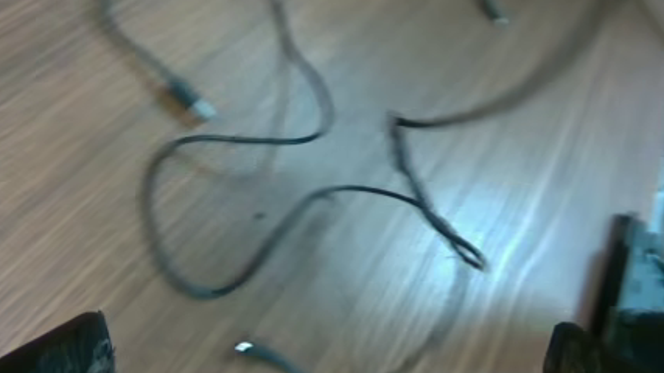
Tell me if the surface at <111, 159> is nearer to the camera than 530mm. yes
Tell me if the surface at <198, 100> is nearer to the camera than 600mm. yes
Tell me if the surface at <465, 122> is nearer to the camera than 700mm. yes
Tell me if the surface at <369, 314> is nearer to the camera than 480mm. yes
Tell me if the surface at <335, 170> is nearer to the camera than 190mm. no
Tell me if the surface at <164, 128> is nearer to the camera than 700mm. yes
